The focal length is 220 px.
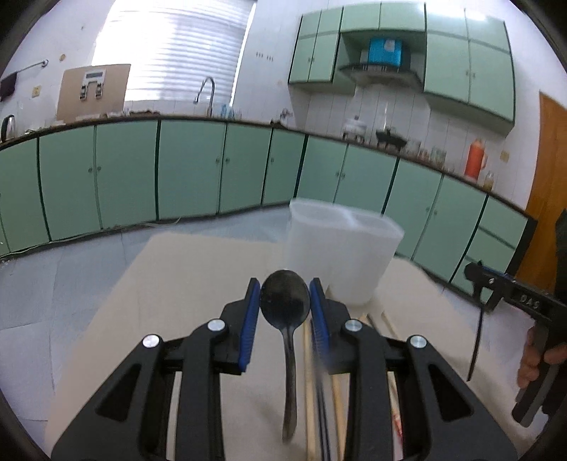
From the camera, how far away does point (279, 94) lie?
2169 millimetres

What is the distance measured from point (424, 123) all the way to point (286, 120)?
59.09 inches

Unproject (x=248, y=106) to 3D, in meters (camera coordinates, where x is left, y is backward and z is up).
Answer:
(0.370, -2.000, 1.299)

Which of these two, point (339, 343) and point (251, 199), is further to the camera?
point (251, 199)

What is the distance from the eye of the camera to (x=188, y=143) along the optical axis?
50.52 inches

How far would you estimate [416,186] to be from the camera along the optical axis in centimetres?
134.2

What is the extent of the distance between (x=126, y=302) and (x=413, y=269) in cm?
54.0

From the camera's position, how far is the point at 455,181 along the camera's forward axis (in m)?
1.112

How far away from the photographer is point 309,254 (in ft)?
0.832

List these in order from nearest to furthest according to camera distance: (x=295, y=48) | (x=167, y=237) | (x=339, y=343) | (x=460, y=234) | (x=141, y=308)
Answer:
(x=339, y=343) → (x=141, y=308) → (x=167, y=237) → (x=460, y=234) → (x=295, y=48)

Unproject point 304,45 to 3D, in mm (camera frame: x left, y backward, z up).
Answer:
(-234, -1829, 2134)

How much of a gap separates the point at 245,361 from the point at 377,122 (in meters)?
2.430

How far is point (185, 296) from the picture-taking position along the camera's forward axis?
258 millimetres

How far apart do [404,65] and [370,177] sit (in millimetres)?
1264

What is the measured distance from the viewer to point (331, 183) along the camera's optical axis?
1907 millimetres

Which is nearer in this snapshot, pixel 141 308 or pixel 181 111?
pixel 141 308

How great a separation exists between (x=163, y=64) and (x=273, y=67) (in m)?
1.224

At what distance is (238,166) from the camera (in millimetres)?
1633

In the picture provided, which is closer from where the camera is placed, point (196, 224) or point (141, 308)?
point (141, 308)

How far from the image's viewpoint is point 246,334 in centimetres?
7.8

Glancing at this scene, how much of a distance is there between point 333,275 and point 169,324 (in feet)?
0.718

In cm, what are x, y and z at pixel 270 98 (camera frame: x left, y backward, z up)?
(14.7, -212.8, 147.6)

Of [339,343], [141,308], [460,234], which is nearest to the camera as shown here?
[339,343]
